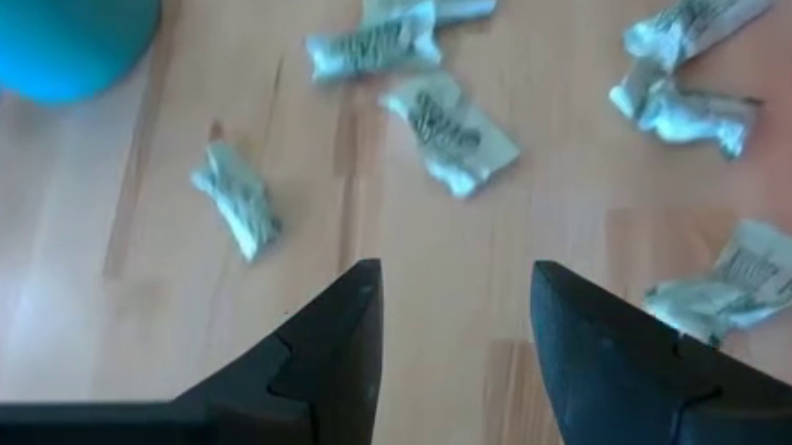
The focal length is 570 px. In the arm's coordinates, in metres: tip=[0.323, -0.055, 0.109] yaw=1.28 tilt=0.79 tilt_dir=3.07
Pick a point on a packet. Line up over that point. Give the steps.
Packet: at (469, 150)
Where the gripper would land: (499, 355)
Gap right in the image ≈ -0.006 m
Gap up in the image ≈ 0.077 m
Image right, in the arm's axes = (cos(yaw), sin(yaw)) = (cos(1.28), sin(1.28)) = (0.287, 0.958)
Image up, in the arm's axes = (-sin(yaw), cos(yaw)) = (-0.958, 0.287)
Move = gap right × image right + gap up × image up = -0.006 × (0.287, 0.958) + 0.077 × (-0.958, 0.287) = (-0.075, 0.016) m
Target = tip + move = (0.323, -0.055) + (-0.075, 0.016) = (0.248, -0.039) m
Length of the move = √((-0.075)² + 0.016²) = 0.077 m
Lined up already (within 0.02 m)? 0.077 ≥ 0.02, so no
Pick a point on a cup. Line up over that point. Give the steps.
Cup: at (38, 9)
Where the gripper would land: (499, 355)
Gap right in the image ≈ -0.181 m
Gap up in the image ≈ 0.139 m
Image right, in the arm's axes = (cos(yaw), sin(yaw)) = (cos(1.28), sin(1.28)) = (0.287, 0.958)
Image up, in the arm's axes = (-sin(yaw), cos(yaw)) = (-0.958, 0.287)
Move = gap right × image right + gap up × image up = -0.181 × (0.287, 0.958) + 0.139 × (-0.958, 0.287) = (-0.185, -0.134) m
Target = tip + move = (0.323, -0.055) + (-0.185, -0.134) = (0.138, -0.189) m
Length of the move = √((-0.185)² + (-0.134)²) = 0.228 m
Lined up already (within 0.02 m)? 0.228 ≥ 0.02, so no
